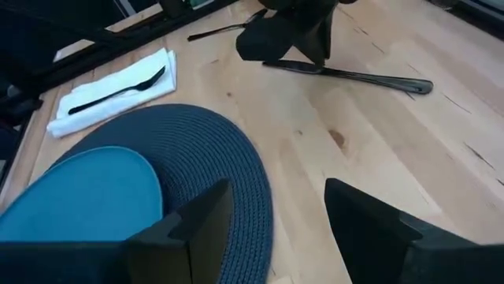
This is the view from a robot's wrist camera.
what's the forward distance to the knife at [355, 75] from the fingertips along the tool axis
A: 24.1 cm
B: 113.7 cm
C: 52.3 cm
A: 24.1 cm
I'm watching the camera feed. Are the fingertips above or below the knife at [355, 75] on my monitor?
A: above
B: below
B: below
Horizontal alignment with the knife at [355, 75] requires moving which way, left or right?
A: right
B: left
A: right
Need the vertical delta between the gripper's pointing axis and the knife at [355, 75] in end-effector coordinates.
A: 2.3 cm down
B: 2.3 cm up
B: 2.3 cm up
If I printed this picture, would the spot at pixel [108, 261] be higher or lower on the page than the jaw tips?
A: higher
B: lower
B: lower
